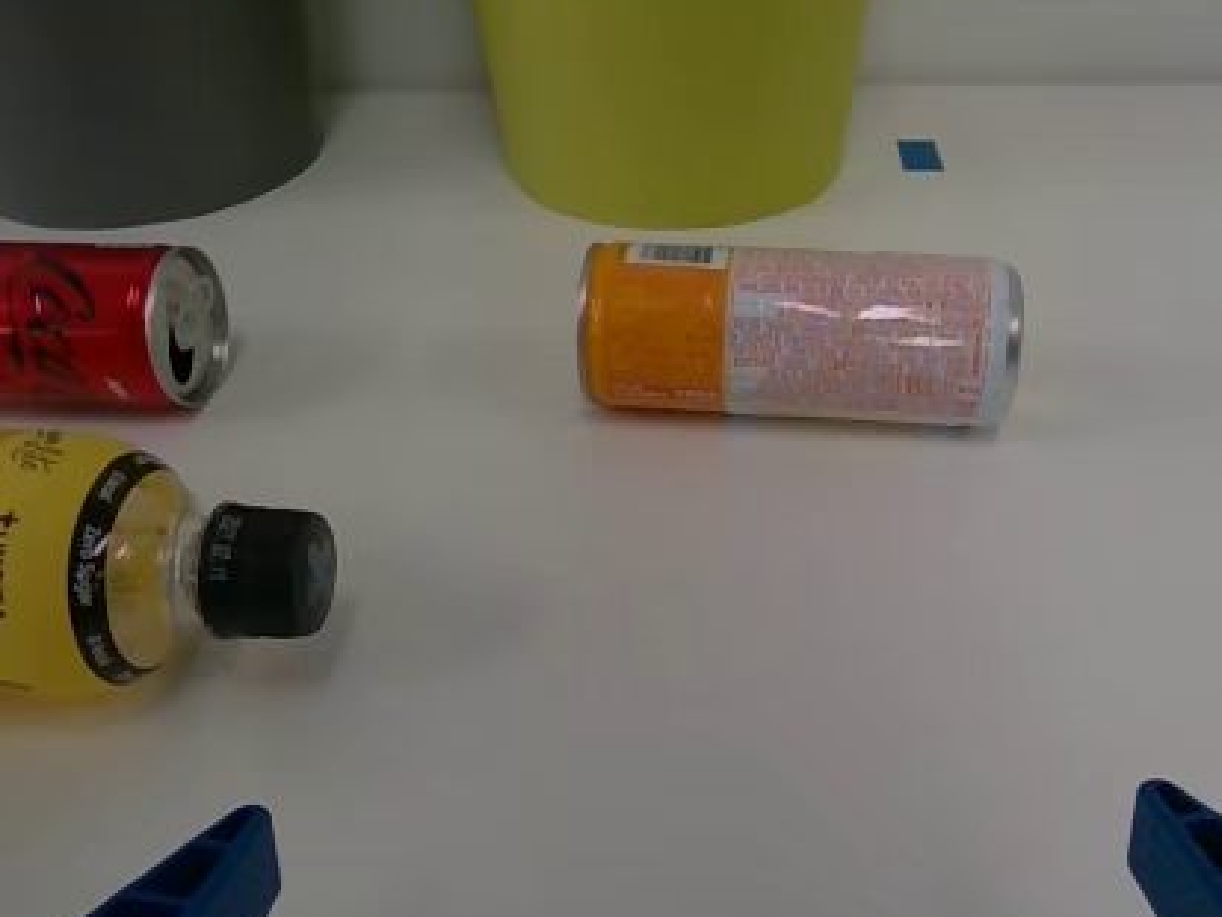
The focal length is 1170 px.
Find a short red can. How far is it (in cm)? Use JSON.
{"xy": [60, 326], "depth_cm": 35.5}
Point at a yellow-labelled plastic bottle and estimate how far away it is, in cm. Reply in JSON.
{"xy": [96, 563], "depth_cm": 25.2}
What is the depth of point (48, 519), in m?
0.250
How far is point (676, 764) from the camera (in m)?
0.269
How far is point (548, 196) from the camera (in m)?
0.511
